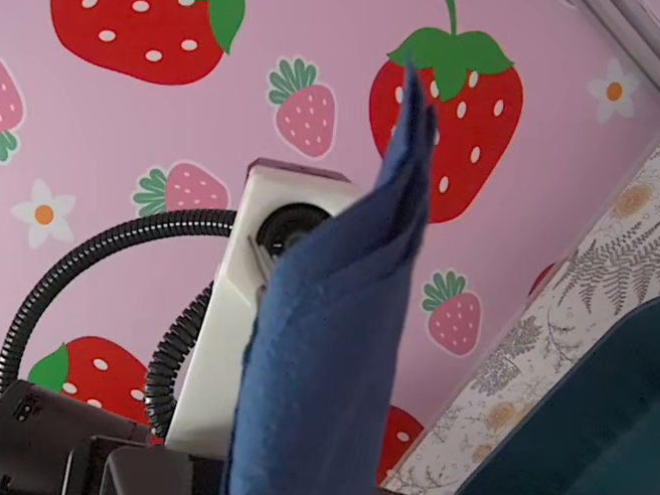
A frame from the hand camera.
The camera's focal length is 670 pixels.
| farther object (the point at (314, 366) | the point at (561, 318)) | The point at (561, 318). |
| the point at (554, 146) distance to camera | 0.799 m. |
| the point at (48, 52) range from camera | 0.635 m. |
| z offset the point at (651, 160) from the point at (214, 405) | 0.564 m. |
